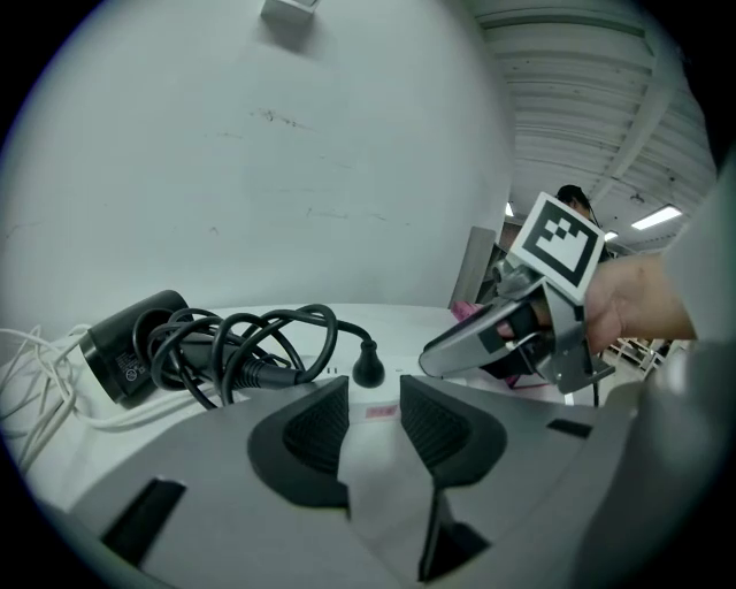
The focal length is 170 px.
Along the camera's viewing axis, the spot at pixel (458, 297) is 909 mm out.
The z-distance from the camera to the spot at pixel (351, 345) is 218 mm.
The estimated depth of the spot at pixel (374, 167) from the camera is 335 mm.
